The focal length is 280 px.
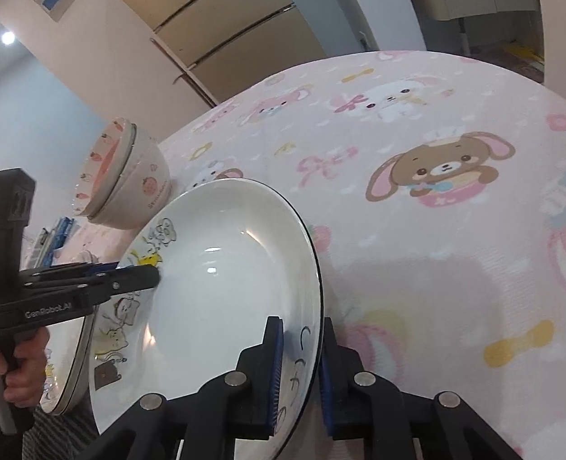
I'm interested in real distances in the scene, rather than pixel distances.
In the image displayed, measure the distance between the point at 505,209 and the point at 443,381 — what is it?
9.0 centimetres

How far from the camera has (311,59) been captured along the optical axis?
102.1 centimetres

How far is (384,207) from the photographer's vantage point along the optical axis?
5.81 inches

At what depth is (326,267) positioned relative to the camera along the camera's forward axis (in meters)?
0.147

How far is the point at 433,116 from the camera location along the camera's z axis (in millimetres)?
166

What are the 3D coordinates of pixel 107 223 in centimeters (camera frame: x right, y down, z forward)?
(-19.1, -1.1, 25.9)

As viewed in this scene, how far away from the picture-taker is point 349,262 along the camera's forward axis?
5.54 inches

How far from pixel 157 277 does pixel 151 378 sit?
8.1 cm

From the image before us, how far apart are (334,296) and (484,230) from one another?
8.4 centimetres

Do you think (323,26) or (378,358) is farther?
(323,26)

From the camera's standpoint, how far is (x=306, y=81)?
291 mm

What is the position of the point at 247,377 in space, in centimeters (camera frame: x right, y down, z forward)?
(-1.1, 4.4, 7.5)

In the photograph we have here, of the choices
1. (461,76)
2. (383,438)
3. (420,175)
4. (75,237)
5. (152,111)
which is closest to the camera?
(383,438)

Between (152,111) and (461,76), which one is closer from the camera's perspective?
(461,76)

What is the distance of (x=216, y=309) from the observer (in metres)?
0.166

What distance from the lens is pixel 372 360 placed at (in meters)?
0.107

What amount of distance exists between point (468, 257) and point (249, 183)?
0.126 meters

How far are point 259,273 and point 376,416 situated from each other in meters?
0.113

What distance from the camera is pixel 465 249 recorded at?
111 millimetres

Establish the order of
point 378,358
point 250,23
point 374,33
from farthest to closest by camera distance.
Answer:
point 374,33, point 250,23, point 378,358

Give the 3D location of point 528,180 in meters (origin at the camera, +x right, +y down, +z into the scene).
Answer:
(0.133, -0.031, 0.106)

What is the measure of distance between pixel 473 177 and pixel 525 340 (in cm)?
9.2

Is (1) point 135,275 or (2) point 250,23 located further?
(2) point 250,23
